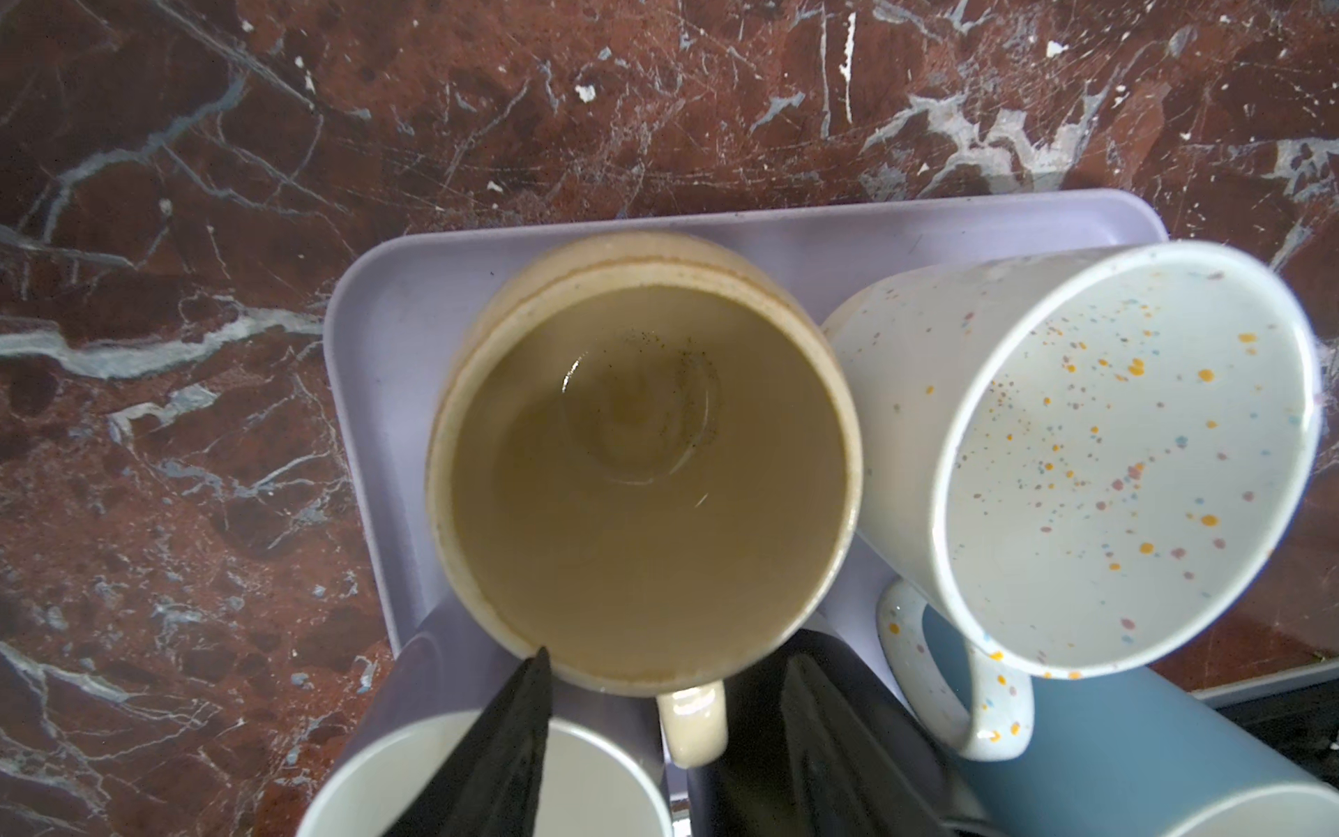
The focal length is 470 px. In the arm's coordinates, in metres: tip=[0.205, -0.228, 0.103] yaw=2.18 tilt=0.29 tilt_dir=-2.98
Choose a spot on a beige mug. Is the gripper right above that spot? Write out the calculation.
Beige mug: at (681, 440)
Spot straight below the gripper: (656, 649)
Gap right in the picture: about 0.017 m
Gap up in the picture: about 0.027 m
Picture right, in the arm's axes = (cos(yaw), sin(yaw)) = (cos(2.18), sin(2.18)) = (-0.572, 0.820)
Picture up, in the arm's axes = (-sin(yaw), cos(yaw)) = (-0.820, -0.572)
Move = gap right * picture right + gap up * picture up = 0.017 * (-0.572, 0.820) + 0.027 * (-0.820, -0.572) = (-0.032, -0.002) m
Goal = tip + move = (0.205, -0.228) + (-0.032, -0.002) = (0.173, -0.230) m
Distance to move = sqrt((-0.032)^2 + (-0.002)^2) = 0.032 m
Lined up (within 0.02 m)? 0.032 >= 0.02, so no
